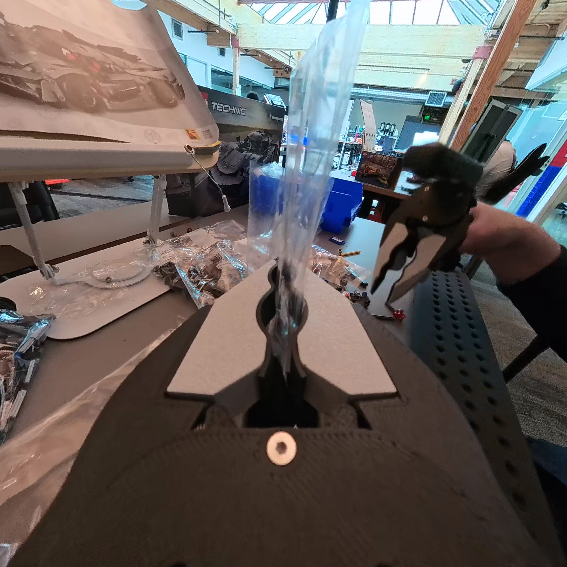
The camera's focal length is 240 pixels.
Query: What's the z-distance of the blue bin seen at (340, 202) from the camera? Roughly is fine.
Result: It's roughly 58 cm from the lens.
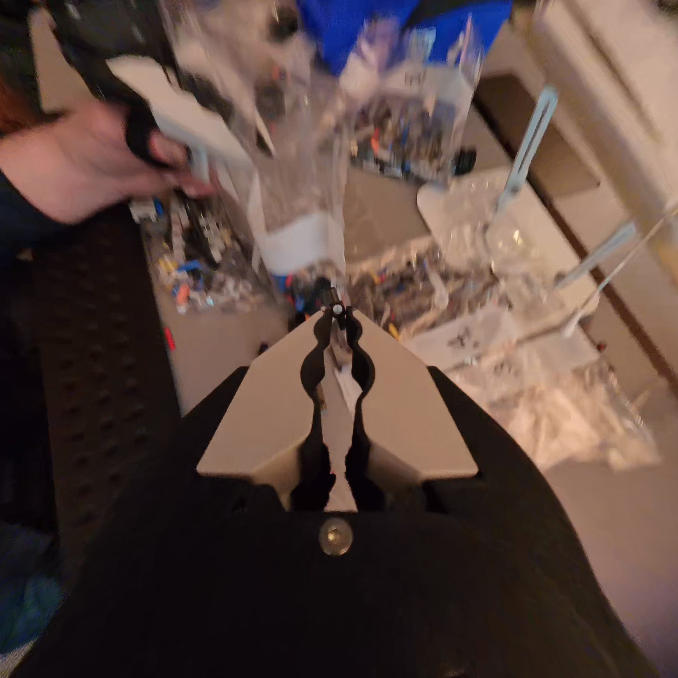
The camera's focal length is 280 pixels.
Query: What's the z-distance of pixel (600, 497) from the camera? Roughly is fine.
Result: It's roughly 28 cm from the lens.
